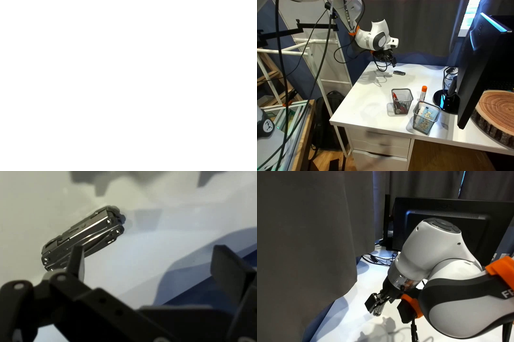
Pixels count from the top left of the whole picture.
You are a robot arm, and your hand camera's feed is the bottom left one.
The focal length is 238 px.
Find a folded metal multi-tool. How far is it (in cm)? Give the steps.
Location: (82, 237)
Endpoints: (43, 265), (123, 214)
Apparent size = √((123 − 43)² + (265 − 214)²) = 95 px
Real size ≈ 9.7 cm
Distance from the camera = focal length × real size ÷ apparent size = 238 × 9.7 ÷ 95 = 24.3 cm
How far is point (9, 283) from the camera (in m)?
0.109
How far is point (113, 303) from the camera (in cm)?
9.0
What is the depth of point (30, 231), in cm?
24.2
